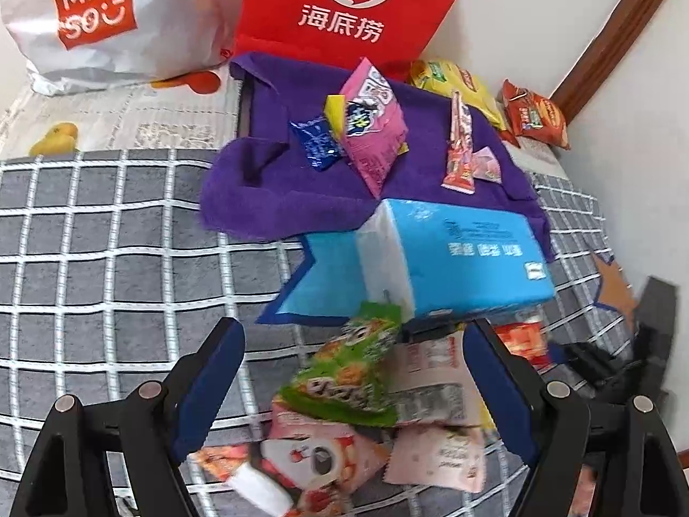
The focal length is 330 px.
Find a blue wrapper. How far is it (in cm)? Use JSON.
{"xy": [322, 148], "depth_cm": 28.8}
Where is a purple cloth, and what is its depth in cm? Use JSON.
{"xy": [262, 192], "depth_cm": 21.6}
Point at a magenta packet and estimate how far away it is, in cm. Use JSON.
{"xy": [375, 131], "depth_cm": 25.7}
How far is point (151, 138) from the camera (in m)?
0.251
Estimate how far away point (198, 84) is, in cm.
31.2
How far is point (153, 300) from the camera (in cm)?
18.4
